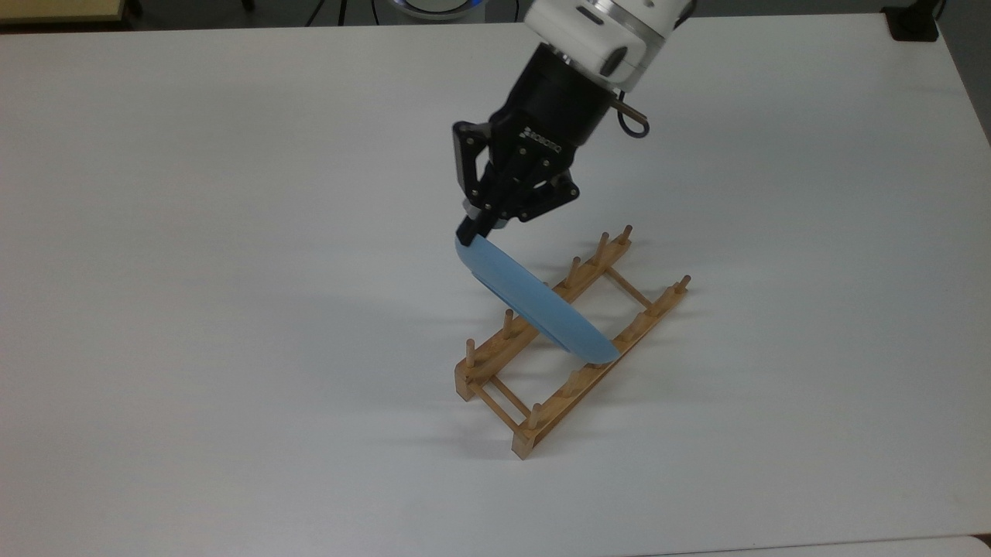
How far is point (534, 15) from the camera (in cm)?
47.1
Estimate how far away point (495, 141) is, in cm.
55.2
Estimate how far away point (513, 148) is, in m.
0.557
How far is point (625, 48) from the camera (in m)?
0.480
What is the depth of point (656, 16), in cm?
49.7
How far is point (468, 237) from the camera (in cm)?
59.5
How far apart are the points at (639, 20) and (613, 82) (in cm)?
5.6
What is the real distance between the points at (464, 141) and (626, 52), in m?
0.139
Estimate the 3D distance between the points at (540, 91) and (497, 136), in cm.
4.9
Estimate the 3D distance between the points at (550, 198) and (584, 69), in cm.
11.9
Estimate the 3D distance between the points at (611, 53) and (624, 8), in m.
0.049
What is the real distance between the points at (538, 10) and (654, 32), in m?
0.094
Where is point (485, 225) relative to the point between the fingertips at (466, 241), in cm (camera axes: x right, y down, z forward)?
1.7, -1.3, -1.7
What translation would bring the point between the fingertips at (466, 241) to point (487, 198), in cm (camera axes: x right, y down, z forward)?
1.9, -3.4, -3.3
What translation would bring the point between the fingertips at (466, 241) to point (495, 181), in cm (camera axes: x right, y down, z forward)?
2.5, -4.8, -4.0
